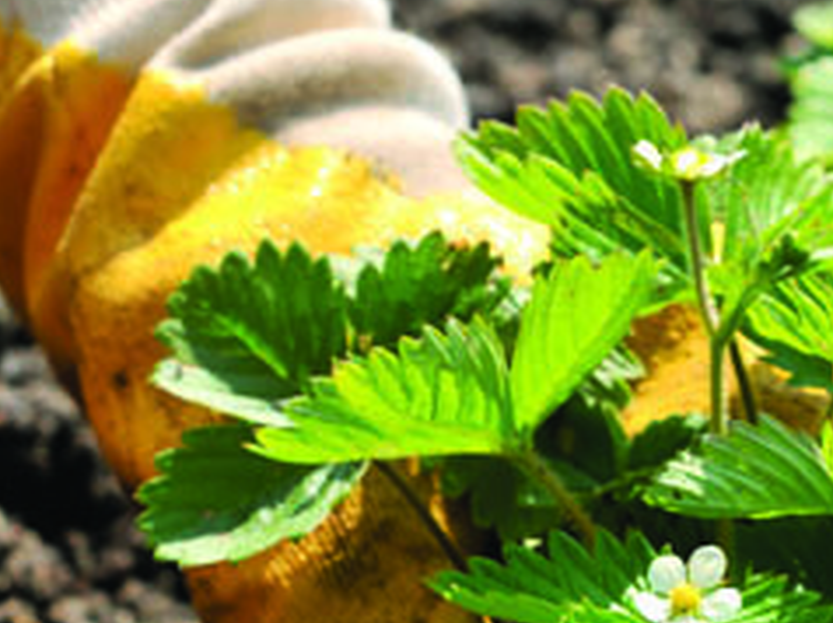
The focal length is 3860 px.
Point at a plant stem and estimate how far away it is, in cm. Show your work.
Location: (705, 295)
Edge pixels: (684, 176), (722, 432)
Size in pixels = √((722 − 684)² + (432 − 176)²) = 259 px
Actual size ≈ 3.1 cm
Depth = focal length × actual size ÷ size in pixels = 3860 × 3.1 ÷ 259 = 46.2 cm
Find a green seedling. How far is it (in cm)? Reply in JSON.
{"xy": [712, 600], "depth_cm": 45.2}
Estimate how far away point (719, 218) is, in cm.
47.1
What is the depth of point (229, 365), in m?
0.486
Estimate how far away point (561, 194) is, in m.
0.467
